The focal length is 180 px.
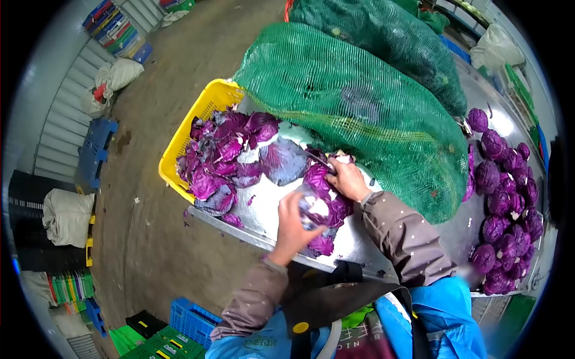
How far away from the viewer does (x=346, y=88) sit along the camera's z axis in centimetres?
36.6

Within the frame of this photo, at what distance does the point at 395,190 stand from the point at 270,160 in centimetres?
32.7

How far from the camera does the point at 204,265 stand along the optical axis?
4.224 feet

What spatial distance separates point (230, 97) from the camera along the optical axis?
96.3 centimetres

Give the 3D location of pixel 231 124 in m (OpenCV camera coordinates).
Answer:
(-0.155, -0.183, 0.530)

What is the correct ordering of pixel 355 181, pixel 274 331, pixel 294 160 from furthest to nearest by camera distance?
pixel 294 160
pixel 355 181
pixel 274 331

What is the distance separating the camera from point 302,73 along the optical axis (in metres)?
0.387

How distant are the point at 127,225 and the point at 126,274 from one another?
632 mm

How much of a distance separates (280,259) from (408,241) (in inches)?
9.52

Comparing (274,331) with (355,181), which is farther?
(355,181)

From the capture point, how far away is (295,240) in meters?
0.349

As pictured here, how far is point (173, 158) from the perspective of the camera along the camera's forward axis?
0.848 m

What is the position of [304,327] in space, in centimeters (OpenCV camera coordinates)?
(3.1, 20.0, 19.7)

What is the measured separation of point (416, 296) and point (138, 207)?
2.109 meters

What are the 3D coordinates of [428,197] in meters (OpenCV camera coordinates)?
(0.352, 0.034, 0.337)

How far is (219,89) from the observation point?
2.811 ft

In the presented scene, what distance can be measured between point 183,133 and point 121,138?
5.789 ft

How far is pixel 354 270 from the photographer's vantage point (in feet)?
1.155

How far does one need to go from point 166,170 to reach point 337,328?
0.966m

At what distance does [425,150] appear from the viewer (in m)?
0.352

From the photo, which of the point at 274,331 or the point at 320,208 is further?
the point at 320,208

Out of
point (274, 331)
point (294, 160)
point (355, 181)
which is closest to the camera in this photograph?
point (274, 331)
